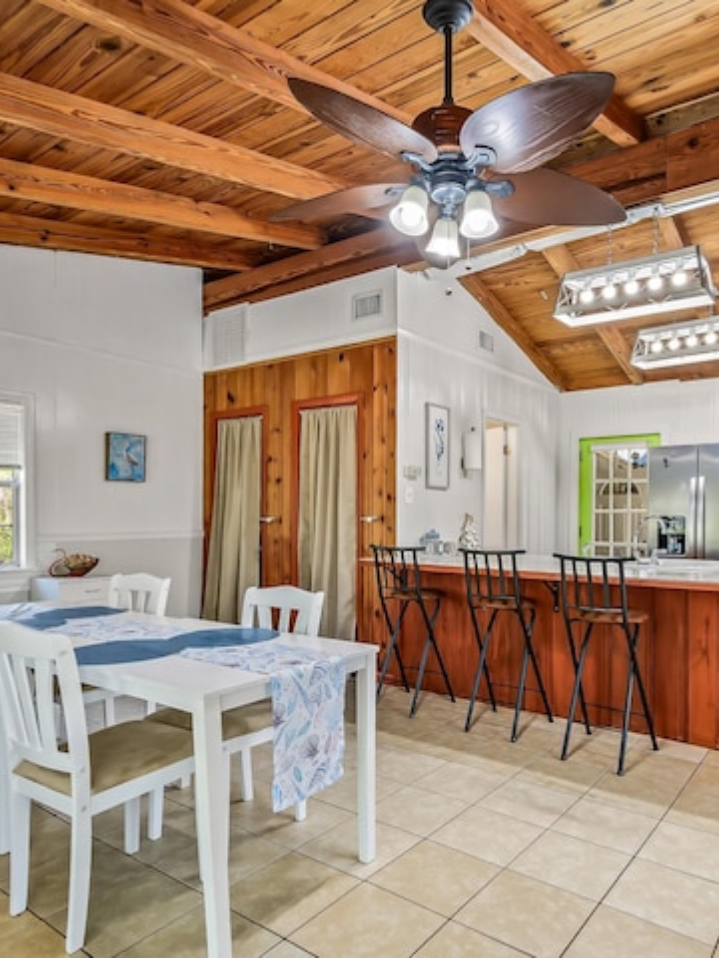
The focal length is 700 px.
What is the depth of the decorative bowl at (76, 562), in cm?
480.5
